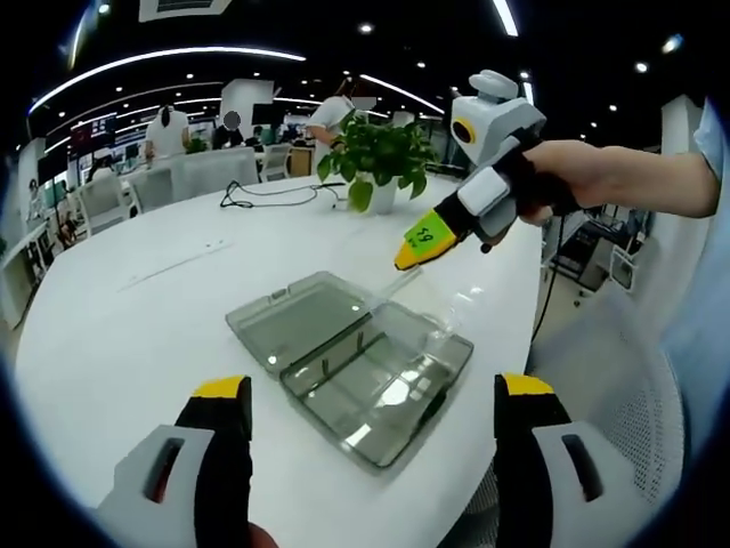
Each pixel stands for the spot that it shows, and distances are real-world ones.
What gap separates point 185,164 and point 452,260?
114.3 centimetres

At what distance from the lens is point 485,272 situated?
0.479m

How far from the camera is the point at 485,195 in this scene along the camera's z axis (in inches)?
5.40

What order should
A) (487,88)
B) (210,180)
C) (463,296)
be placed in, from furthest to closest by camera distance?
(210,180) → (463,296) → (487,88)

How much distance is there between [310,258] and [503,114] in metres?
0.391

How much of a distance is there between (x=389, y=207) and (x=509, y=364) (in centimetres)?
58.7

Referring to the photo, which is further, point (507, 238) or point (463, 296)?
point (507, 238)

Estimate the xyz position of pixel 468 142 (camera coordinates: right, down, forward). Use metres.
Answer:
(0.089, -0.119, 0.185)

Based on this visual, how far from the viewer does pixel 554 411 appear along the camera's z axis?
2.44 inches

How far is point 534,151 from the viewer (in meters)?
0.130

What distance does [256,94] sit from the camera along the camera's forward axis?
389.4 cm

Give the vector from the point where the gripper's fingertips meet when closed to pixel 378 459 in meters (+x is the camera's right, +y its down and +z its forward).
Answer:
(0.003, 0.101, 0.045)

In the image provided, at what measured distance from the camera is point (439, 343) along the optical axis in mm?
254

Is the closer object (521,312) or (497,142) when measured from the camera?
(497,142)

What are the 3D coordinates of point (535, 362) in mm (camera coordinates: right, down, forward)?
(238, 130, 270)

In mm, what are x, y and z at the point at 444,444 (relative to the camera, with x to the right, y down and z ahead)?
(68, 160, 174)

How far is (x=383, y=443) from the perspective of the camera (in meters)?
0.174

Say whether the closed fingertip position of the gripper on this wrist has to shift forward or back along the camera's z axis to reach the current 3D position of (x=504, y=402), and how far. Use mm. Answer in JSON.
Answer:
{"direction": "back", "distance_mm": 37}

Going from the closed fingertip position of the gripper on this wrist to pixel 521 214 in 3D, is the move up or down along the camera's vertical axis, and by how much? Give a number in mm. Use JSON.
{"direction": "up", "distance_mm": 103}

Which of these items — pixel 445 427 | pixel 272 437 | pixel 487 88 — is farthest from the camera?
pixel 445 427

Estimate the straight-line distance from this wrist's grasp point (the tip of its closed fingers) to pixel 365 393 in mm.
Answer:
123

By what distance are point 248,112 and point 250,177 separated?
15.722 feet

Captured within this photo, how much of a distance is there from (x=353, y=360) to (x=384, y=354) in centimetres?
3.8

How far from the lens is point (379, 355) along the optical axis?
0.267 meters

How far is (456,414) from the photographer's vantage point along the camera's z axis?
20.3 centimetres

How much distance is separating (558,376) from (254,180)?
131.4 cm

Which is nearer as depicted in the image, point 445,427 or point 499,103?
point 499,103
